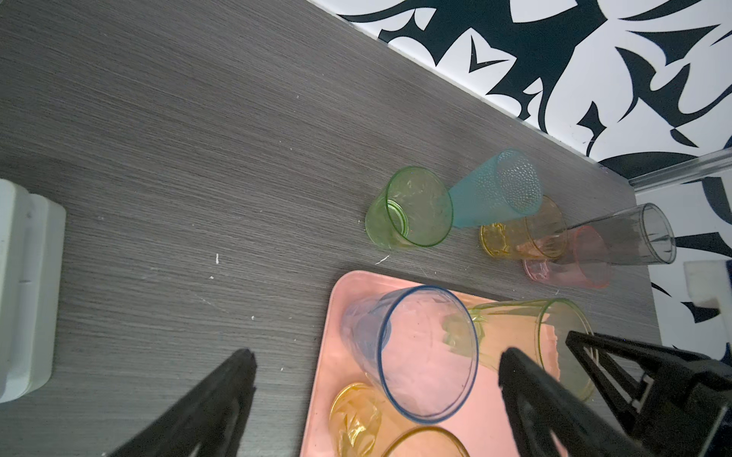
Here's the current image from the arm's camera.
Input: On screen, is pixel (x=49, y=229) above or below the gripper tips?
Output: above
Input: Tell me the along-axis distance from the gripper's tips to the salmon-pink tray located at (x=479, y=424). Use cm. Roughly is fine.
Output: 12 cm
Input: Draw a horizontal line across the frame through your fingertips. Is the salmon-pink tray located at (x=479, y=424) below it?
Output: yes
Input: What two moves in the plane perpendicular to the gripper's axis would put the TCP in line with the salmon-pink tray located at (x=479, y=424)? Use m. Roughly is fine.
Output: right by 0.14 m, down by 0.29 m
